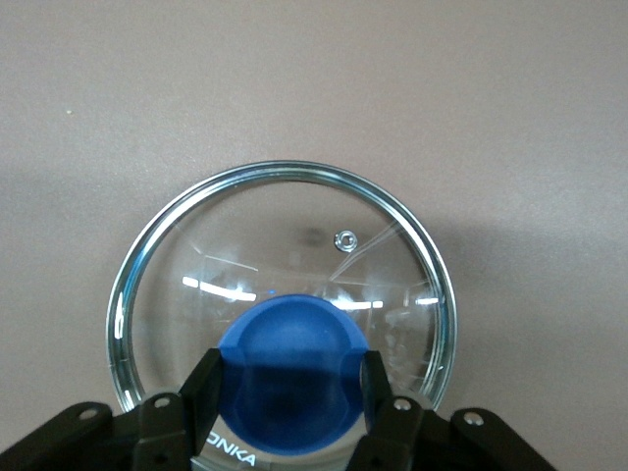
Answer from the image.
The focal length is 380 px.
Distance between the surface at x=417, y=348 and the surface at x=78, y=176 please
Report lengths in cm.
19.7
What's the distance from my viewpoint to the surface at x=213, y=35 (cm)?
19.5
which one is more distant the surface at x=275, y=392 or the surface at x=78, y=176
surface at x=78, y=176
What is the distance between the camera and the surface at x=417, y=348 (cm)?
19.2
